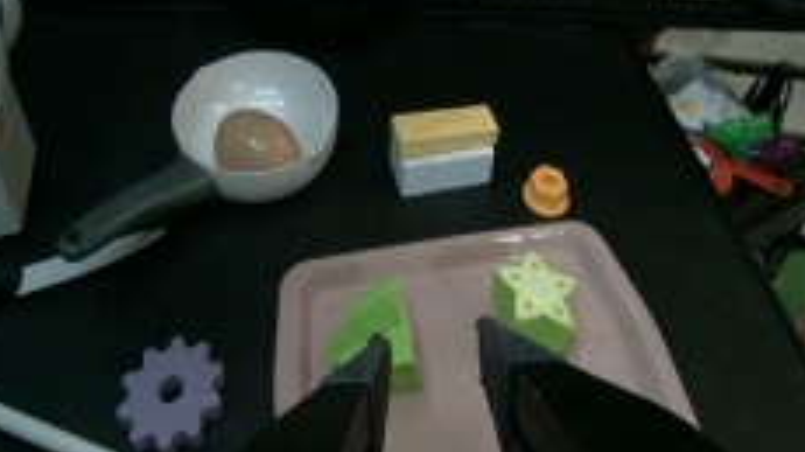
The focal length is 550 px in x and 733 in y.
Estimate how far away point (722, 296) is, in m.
0.37
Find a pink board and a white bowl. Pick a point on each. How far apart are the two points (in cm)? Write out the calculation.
Pink board: at (603, 324), depth: about 35.0 cm
White bowl: at (295, 96), depth: about 44.1 cm
Offset in the image plane: about 25.4 cm
Depth offset = 44.1 - 35.0 = 9.1 cm
Total distance = sqrt(offset in the image plane^2 + depth offset^2) = sqrt(25.4^2 + 9.1^2) = 27.0 cm
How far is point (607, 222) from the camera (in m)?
0.40
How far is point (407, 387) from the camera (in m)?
0.31
